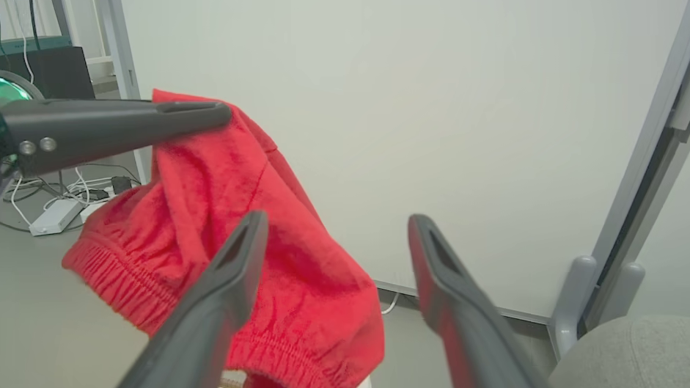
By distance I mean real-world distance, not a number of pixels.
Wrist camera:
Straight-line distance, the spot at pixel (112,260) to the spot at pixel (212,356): 9.7 centimetres.
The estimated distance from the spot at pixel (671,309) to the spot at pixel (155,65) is 112.4 centimetres.
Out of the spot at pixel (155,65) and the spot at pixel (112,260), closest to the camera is the spot at pixel (112,260).
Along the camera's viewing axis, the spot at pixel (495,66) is 56.6 centimetres out.
